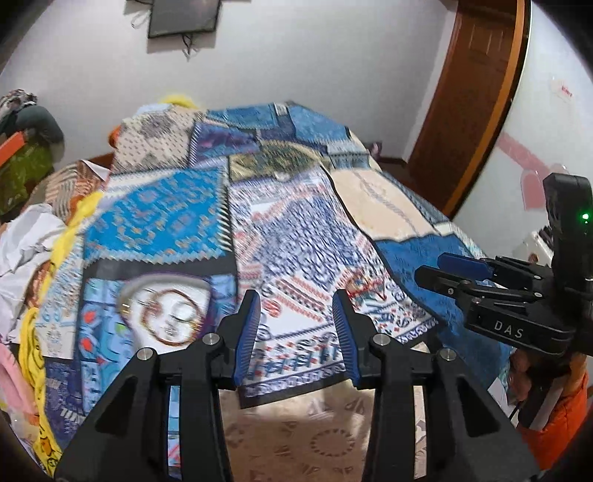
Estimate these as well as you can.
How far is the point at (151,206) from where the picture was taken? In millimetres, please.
About 290 mm
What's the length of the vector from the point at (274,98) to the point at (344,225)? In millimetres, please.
About 1408 mm
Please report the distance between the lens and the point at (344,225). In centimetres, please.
About 28.4 cm
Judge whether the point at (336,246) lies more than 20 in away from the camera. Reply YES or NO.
NO
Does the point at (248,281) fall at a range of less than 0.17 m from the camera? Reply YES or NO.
NO
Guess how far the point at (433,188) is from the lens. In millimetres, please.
About 1772 mm
